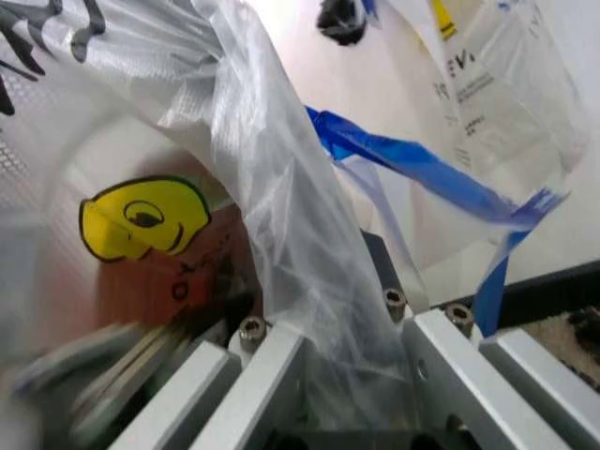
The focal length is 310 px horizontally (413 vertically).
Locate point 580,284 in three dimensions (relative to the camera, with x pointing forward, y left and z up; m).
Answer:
(0.380, -0.360, -0.055)

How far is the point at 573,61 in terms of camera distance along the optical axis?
1.012 ft

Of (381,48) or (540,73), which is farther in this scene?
(381,48)

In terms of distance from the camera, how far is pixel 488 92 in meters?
0.337

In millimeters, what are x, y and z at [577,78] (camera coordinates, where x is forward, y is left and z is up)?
(312, -291, 115)

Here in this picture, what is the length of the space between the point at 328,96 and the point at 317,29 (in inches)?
2.40

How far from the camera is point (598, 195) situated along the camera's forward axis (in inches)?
13.53

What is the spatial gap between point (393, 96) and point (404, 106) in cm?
1.7

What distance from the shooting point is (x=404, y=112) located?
37.6 centimetres

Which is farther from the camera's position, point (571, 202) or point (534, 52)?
point (571, 202)

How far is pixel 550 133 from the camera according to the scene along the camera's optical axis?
0.930 ft

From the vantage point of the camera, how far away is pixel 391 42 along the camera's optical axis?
35.2cm

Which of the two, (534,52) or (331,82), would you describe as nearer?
(534,52)

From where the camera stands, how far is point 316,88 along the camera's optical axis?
1.307 ft

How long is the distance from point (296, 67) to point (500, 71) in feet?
0.745

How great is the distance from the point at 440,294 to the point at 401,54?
0.858 feet

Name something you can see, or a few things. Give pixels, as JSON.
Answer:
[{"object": "garbage bag", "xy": [273, 188]}]

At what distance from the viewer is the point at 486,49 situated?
27.3 centimetres
